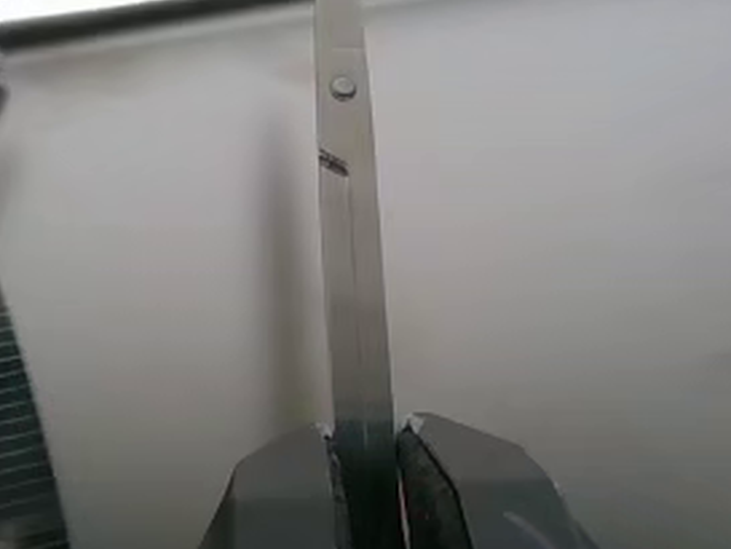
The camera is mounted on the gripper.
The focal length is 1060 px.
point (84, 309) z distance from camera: 4.8 in.
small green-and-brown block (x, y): Not found.
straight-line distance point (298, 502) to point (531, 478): 0.7 in.
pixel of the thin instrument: (346, 215)
